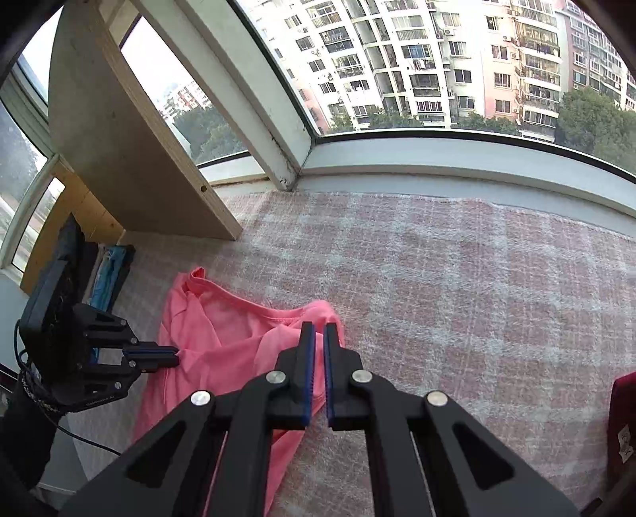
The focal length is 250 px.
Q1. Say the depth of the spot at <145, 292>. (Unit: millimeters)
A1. around 311 millimeters

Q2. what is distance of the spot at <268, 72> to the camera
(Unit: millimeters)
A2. around 176 millimeters

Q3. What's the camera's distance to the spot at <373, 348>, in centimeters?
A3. around 15.6 centimeters

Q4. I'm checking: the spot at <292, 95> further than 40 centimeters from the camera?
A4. no

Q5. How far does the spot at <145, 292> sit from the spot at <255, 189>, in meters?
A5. around 0.235 meters

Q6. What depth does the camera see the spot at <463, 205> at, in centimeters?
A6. around 17.5 centimeters

